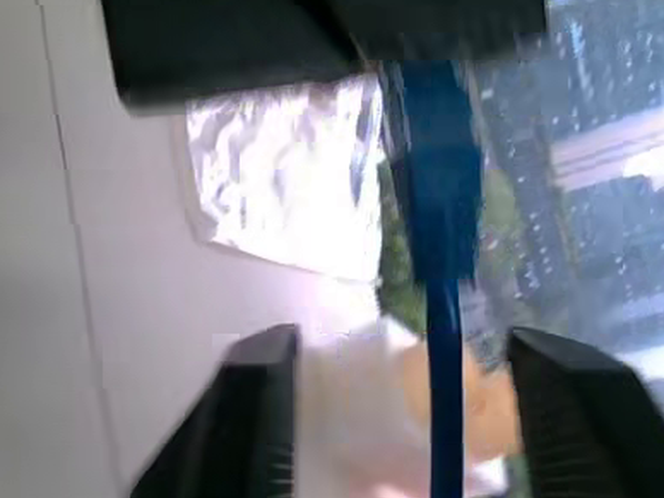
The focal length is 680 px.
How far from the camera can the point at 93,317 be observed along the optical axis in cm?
26.8

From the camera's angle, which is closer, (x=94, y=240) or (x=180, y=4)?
(x=180, y=4)

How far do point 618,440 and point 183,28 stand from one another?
6.9 centimetres

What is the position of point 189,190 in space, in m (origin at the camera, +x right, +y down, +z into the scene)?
(-0.082, -0.033, 0.388)

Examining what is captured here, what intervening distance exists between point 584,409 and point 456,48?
45mm

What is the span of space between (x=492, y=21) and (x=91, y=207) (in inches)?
9.49

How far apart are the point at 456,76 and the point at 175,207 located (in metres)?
0.30

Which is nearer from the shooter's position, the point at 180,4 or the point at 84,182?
the point at 180,4

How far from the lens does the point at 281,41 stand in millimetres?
85

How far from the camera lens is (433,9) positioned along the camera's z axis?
8.4cm

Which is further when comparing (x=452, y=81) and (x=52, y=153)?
(x=52, y=153)

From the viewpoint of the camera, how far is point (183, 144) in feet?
1.30

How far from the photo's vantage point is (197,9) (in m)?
0.08

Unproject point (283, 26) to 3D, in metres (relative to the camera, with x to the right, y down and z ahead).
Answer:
(-0.006, -0.027, 0.085)

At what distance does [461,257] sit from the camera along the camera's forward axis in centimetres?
8.6

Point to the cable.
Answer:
(440,326)

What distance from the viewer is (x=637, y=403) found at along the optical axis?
0.08 meters

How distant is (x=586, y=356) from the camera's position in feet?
0.29
